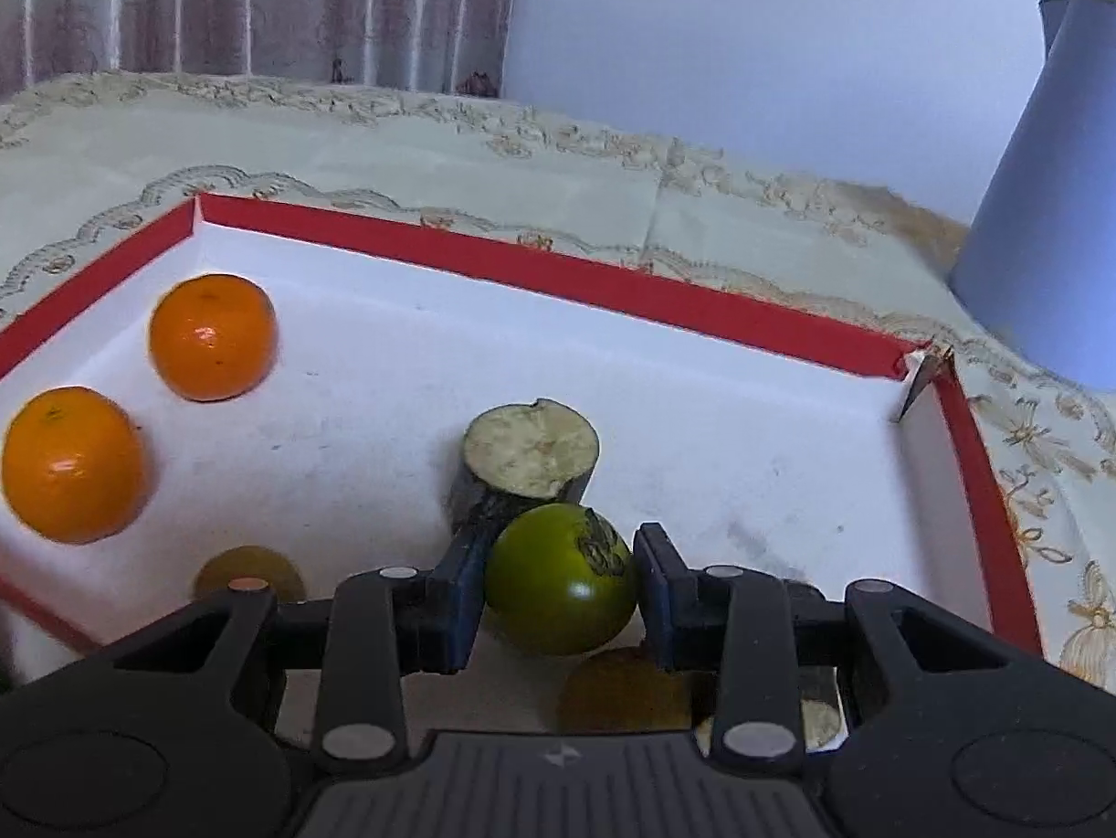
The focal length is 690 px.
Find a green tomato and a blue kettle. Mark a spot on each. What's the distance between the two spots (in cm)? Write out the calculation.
Green tomato: at (558, 570), depth ≈ 12.2 cm
Blue kettle: at (1080, 249), depth ≈ 30.4 cm
Gap in the image plane ≈ 31.8 cm
Depth gap = 30.4 − 12.2 = 18.2 cm
Distance = √(gap in the image plane² + depth gap²) = √(31.8² + 18.2²) = 36.6 cm
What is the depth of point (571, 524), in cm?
12.9
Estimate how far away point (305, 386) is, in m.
0.223
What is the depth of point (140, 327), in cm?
23.5
